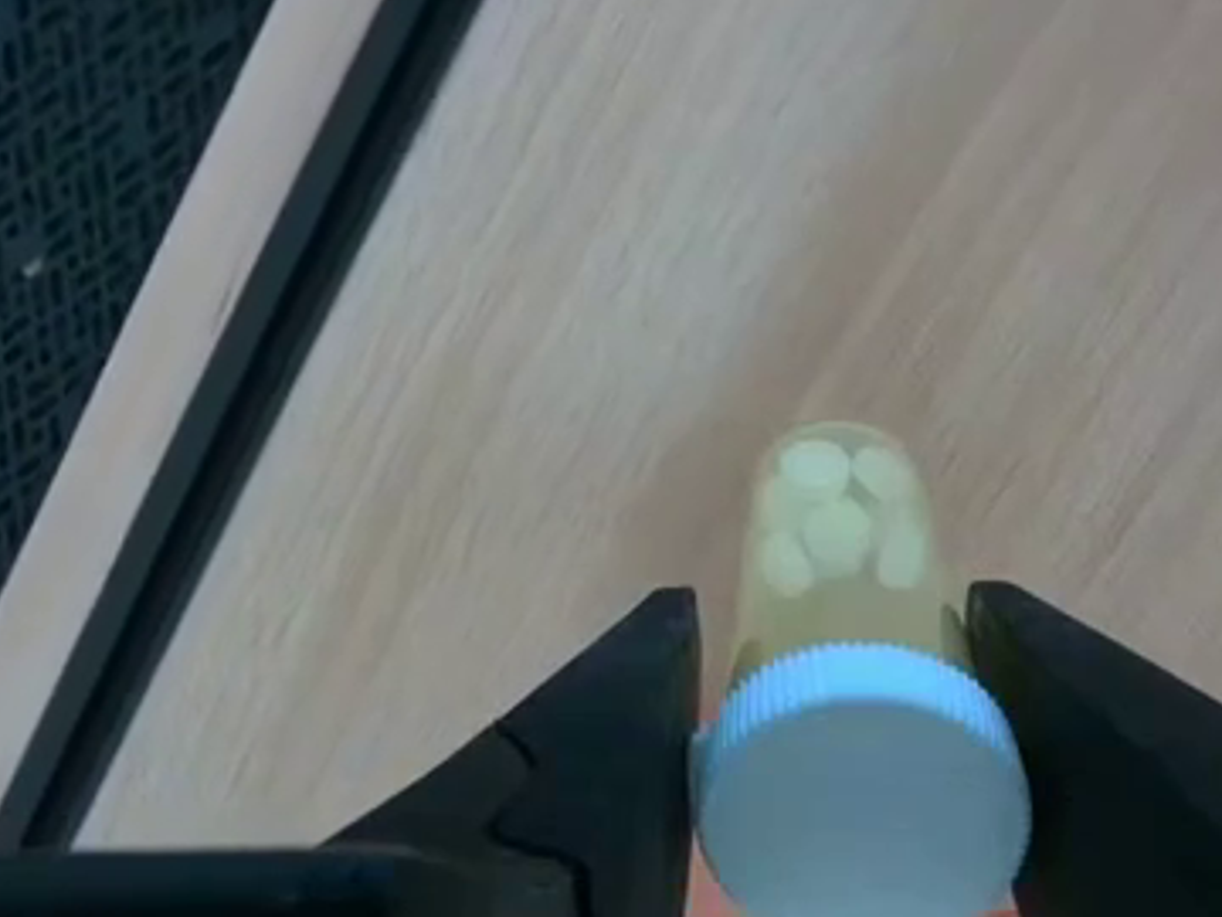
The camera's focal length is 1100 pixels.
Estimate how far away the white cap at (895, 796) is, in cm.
7.7
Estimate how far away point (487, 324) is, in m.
0.151
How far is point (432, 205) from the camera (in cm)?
15.0
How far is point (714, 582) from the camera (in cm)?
15.4
